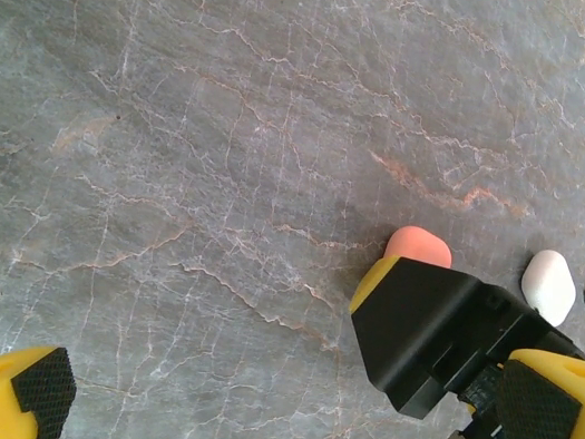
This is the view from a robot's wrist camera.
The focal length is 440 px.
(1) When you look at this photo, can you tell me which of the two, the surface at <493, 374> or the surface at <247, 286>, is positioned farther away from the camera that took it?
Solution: The surface at <247, 286>
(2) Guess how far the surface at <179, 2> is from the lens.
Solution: 6.5 inches
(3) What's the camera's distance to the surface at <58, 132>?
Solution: 5.7 inches
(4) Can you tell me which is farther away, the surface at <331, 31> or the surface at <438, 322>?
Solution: The surface at <331, 31>
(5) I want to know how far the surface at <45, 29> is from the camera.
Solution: 5.5 inches
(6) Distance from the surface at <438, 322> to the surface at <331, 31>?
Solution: 5.6 inches
